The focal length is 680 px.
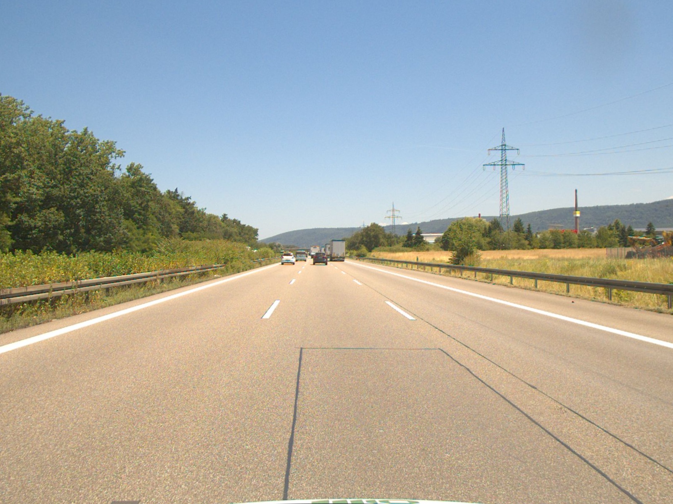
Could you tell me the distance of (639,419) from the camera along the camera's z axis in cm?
639

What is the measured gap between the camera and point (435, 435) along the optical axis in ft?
18.7

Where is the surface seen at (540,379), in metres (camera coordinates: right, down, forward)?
(2.53, 1.51, 8.45)

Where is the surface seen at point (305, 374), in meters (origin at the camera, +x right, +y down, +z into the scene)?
(-0.39, 1.48, 8.61)

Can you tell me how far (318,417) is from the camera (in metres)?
6.40

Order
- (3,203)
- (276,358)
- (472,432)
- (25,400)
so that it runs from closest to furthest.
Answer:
(472,432) < (25,400) < (276,358) < (3,203)

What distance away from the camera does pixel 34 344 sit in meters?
11.1

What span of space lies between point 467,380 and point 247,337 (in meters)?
5.14

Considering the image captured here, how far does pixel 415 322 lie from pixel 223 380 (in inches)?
302

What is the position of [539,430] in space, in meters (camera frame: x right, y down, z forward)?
(1.80, 1.51, 6.05)

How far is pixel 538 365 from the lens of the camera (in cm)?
944

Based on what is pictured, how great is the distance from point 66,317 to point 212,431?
10.9 meters

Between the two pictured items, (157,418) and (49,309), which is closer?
(157,418)

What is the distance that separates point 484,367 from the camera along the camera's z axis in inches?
368

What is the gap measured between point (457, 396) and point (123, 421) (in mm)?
3457

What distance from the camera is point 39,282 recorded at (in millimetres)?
15963

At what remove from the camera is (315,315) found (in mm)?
16765

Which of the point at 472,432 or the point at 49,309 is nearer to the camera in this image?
the point at 472,432

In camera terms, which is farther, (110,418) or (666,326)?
(666,326)

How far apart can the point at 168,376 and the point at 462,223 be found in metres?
55.7

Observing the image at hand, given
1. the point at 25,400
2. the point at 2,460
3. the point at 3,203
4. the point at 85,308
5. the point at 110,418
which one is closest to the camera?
the point at 2,460

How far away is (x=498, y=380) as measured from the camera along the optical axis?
8.36 metres

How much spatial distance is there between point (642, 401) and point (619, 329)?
301 inches
